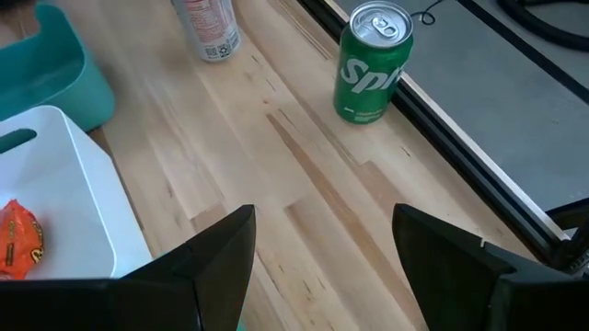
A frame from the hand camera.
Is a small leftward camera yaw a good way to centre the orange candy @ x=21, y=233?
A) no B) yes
B) yes
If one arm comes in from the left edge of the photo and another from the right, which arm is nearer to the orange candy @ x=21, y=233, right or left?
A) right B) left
B) left
